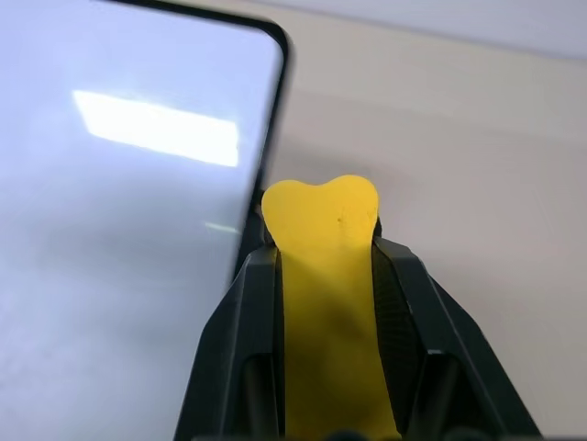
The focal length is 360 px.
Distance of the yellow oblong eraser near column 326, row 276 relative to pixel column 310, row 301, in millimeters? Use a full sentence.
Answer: The distance of pixel column 310, row 301 from the yellow oblong eraser near column 326, row 276 is about 8 mm.
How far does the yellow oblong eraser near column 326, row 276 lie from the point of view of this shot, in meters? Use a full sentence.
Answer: The depth of the yellow oblong eraser near column 326, row 276 is 0.092 m.
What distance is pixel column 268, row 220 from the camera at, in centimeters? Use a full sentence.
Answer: Seen from the camera, pixel column 268, row 220 lies at a depth of 9.7 cm.
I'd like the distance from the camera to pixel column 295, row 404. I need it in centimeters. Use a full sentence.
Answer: The estimated depth of pixel column 295, row 404 from the camera is 8.3 cm.
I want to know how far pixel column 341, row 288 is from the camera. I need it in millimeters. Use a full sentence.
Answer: The camera sees pixel column 341, row 288 at a depth of 91 mm.
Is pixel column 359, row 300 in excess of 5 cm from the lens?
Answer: Yes
